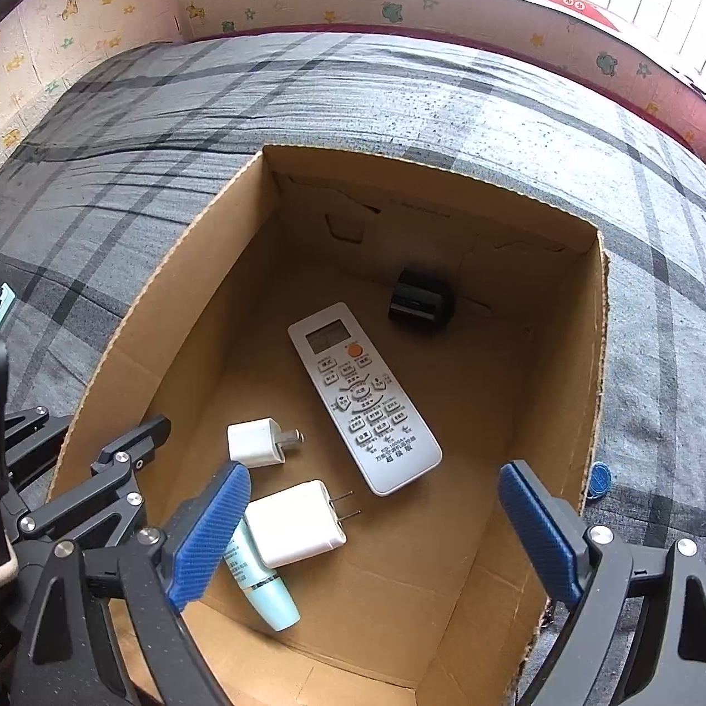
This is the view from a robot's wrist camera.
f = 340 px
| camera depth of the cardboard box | 17.9 centimeters |
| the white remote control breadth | 4.6 centimeters |
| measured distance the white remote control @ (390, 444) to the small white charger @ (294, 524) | 7.3 centimeters |
